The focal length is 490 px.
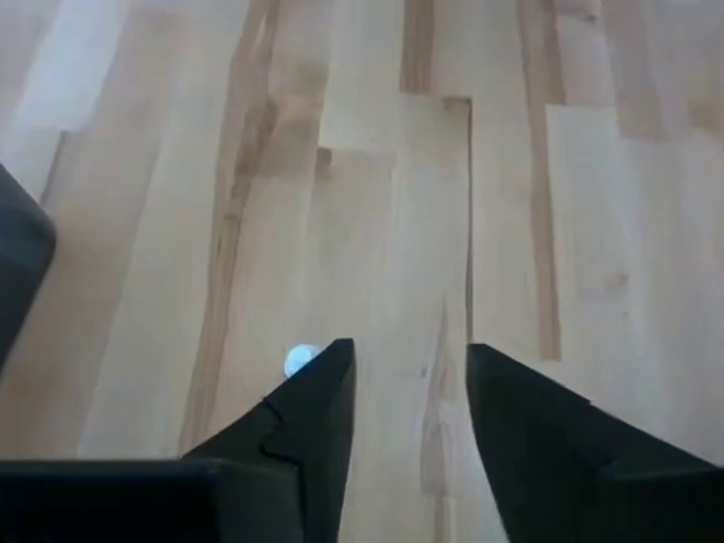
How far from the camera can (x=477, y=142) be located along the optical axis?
11.08 inches

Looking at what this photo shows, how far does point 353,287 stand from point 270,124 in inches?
4.36

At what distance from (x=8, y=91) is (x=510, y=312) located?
12.33 inches

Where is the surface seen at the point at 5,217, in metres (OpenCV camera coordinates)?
(-0.155, -0.023, 0.213)

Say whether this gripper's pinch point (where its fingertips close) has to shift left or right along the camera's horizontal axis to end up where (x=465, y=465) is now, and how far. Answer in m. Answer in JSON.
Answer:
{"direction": "right", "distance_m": 0.035}

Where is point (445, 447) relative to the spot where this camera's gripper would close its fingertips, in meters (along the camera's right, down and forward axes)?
(0.026, 0.059, 0.111)

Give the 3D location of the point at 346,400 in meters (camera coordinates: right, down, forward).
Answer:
(-0.003, 0.022, 0.084)

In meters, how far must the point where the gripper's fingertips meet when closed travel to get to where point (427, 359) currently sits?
0.129

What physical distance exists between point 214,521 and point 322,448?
3.0cm

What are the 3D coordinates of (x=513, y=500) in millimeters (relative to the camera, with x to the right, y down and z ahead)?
(25, 38, 80)

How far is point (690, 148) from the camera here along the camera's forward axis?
283 millimetres

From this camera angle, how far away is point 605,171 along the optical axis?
0.276 metres

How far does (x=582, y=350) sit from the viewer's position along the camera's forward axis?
0.237 m

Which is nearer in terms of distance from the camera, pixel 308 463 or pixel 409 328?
pixel 308 463

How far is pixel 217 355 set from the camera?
0.767ft

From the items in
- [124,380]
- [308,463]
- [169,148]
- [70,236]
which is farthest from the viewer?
[169,148]

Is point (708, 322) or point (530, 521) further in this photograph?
point (708, 322)

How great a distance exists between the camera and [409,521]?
20.8 centimetres

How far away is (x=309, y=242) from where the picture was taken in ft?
0.841

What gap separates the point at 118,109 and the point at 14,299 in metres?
0.124

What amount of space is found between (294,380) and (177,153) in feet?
0.748

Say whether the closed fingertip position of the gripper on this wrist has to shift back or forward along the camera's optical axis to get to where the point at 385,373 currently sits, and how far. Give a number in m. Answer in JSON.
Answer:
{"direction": "forward", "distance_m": 0.122}

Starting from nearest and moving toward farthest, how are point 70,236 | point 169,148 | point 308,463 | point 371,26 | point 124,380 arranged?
point 308,463
point 124,380
point 70,236
point 169,148
point 371,26

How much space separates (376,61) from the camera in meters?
0.302

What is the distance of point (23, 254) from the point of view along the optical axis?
228 mm

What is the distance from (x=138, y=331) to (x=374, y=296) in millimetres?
117
